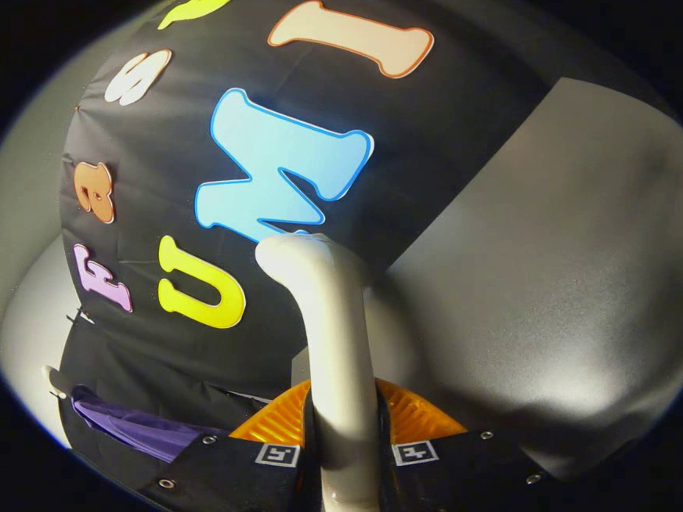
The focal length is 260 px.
The Euclidean distance from the booth wall at pixel <463, 127> to point <146, 373> measures 148.6 centimetres.
In this image, the depth of the booth wall at pixel <463, 127> is roughly 36.2 centimetres.
Point <439, 160> lies at roughly 40.1 centimetres from the camera.
The z-distance from the camera to point <404, 108> is 35.7 centimetres.
From the lens, point <146, 373> is about 80.4 centimetres away.
